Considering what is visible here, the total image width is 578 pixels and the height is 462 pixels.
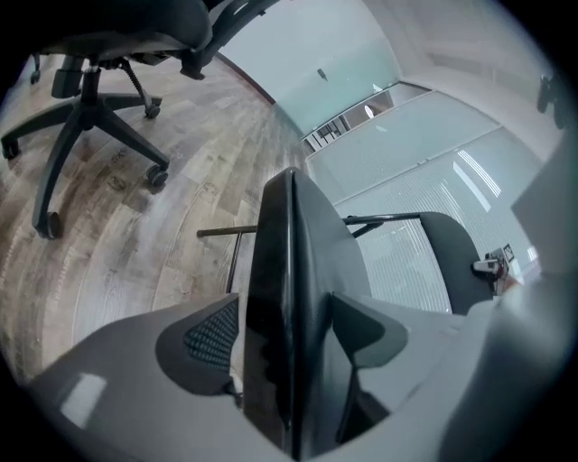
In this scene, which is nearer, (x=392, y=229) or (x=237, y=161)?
(x=237, y=161)

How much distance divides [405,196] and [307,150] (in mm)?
2101

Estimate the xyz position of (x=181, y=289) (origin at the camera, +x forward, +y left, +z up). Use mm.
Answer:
(312, 300, -167)

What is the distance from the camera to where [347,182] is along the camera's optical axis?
1.30 meters

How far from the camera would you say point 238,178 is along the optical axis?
67.2 cm

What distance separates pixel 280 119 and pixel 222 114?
154.9 cm

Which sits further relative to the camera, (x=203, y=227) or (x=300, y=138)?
(x=300, y=138)

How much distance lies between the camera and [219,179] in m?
0.57

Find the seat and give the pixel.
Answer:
(298, 254)

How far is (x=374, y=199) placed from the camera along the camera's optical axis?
1.03 m

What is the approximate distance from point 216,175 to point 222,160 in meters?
0.13

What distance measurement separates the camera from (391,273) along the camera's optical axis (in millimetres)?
755

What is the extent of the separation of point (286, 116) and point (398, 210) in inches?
93.10

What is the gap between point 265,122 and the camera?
129.4cm

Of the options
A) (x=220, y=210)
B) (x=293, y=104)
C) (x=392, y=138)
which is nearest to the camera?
(x=220, y=210)

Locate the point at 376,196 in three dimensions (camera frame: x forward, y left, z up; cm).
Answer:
(103.0, -76.0, 29.7)

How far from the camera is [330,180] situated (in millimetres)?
1472

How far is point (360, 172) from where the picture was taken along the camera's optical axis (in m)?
1.22
